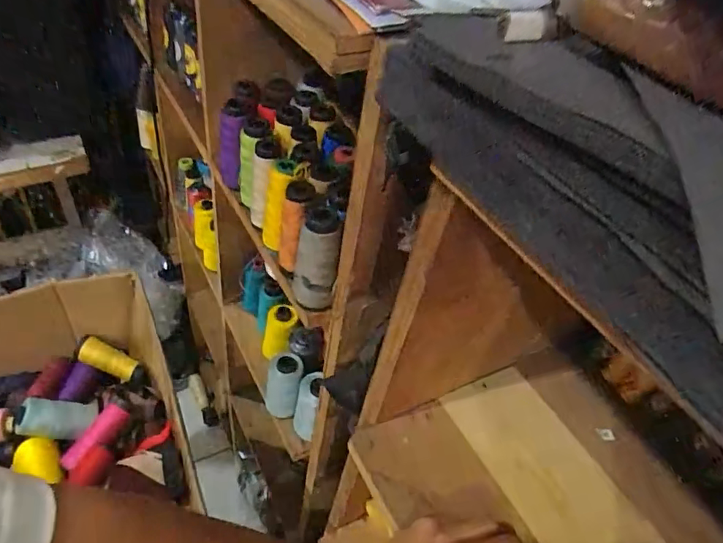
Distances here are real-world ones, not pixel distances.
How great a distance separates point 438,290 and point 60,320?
0.691 metres

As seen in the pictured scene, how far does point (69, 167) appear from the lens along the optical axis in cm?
110.1

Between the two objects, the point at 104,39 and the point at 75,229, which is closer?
the point at 104,39

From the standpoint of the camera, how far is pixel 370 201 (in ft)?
1.383

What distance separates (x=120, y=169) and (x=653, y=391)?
4.573 feet

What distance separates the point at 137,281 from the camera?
30.89 inches

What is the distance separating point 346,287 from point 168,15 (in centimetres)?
57.6

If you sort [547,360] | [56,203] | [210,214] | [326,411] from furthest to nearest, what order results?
[56,203], [210,214], [326,411], [547,360]

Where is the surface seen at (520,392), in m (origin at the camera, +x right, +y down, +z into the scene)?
(0.164, 0.126, 0.541)

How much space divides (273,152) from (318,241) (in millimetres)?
153

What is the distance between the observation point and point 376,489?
0.464 metres

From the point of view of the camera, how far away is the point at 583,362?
0.577 m

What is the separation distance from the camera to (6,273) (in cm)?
151.1

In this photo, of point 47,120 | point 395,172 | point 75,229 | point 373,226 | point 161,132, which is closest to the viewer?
point 395,172

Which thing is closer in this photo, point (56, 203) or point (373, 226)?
point (373, 226)

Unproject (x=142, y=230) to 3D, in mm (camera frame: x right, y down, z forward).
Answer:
(-697, -130, 1530)

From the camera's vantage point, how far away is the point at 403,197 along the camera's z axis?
1.365 feet

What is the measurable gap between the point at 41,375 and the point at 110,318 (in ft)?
0.544

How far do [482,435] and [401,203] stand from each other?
249 millimetres

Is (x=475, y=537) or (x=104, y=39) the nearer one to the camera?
(x=475, y=537)

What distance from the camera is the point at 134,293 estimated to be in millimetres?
790

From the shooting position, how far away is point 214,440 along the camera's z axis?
4.724ft

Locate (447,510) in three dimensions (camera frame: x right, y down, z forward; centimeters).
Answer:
(7.4, 20.9, 45.3)
